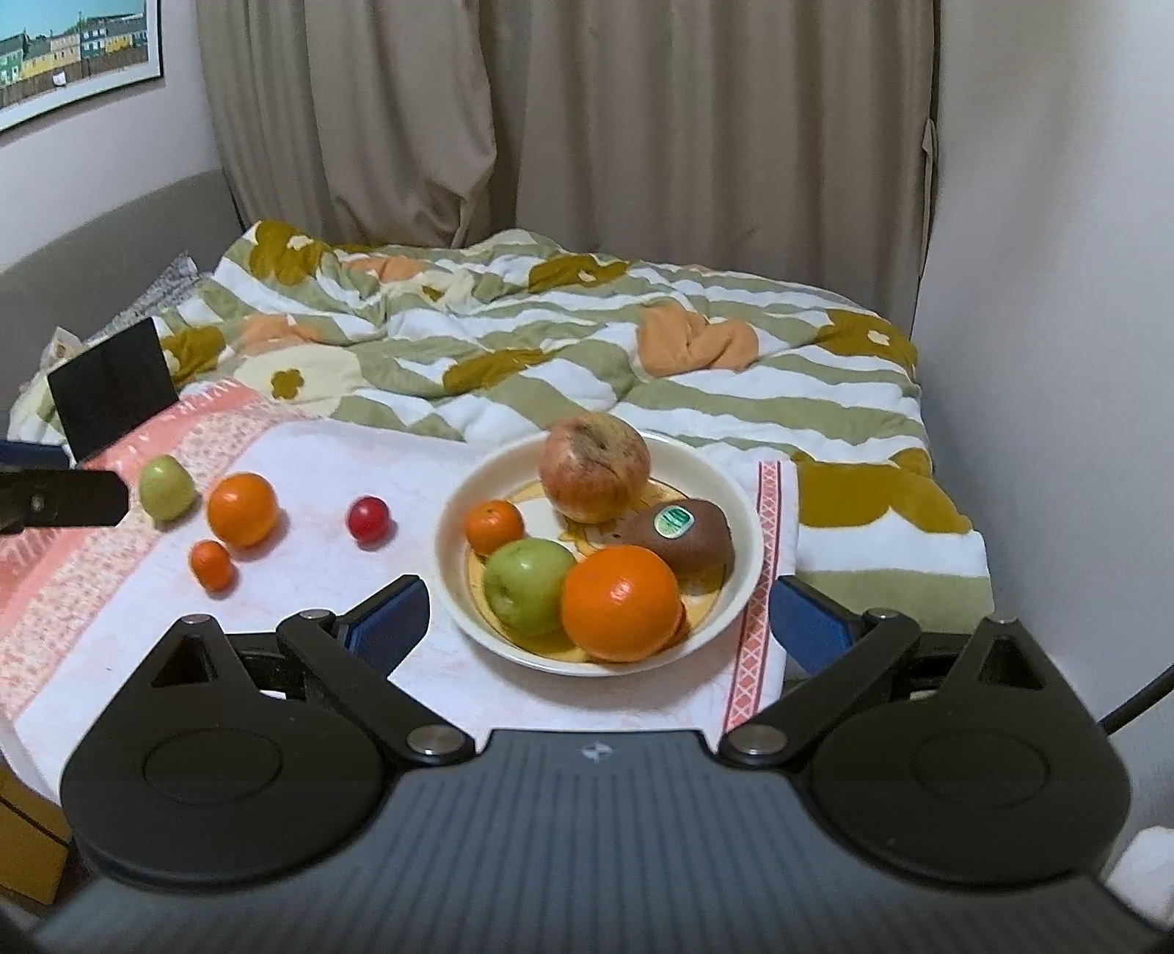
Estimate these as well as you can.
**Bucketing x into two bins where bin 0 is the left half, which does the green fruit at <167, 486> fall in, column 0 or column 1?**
Column 0

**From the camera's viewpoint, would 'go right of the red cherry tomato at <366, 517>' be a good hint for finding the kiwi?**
Yes

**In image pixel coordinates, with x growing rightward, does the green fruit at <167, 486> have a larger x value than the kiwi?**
No

